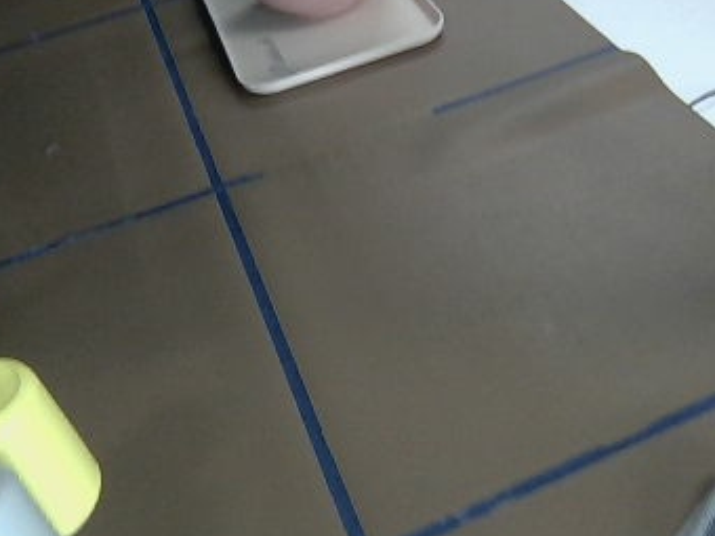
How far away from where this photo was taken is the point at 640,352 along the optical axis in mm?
640

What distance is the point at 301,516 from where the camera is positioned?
1.967 feet

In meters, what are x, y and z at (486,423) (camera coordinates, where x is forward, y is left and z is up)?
(0.622, -0.083, -0.100)

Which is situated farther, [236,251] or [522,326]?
[236,251]

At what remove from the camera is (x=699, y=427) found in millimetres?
587

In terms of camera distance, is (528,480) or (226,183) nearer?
(528,480)

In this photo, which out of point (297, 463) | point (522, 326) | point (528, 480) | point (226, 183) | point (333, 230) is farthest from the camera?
point (226, 183)

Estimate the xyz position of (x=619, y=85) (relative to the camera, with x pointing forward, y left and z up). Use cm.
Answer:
(86.5, -23.7, 16.6)

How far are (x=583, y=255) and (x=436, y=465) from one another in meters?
0.210

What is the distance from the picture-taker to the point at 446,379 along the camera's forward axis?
0.655 m

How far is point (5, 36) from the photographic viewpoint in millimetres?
1164

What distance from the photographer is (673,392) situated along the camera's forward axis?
61.1 centimetres

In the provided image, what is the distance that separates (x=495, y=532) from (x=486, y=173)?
13.42 inches

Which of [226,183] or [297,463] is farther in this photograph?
[226,183]

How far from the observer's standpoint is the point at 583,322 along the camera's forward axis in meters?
0.669

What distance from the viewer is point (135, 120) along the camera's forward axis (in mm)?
972

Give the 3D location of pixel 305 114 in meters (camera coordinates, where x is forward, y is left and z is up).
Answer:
(0.925, 0.049, 0.146)

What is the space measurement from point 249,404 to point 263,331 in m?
0.068

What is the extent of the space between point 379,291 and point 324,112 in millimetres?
257

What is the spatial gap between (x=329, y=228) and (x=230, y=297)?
0.101 m

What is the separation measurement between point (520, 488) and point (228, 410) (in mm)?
209

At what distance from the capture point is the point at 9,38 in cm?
115.7

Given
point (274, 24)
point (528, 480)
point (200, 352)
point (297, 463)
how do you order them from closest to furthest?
point (528, 480)
point (297, 463)
point (200, 352)
point (274, 24)
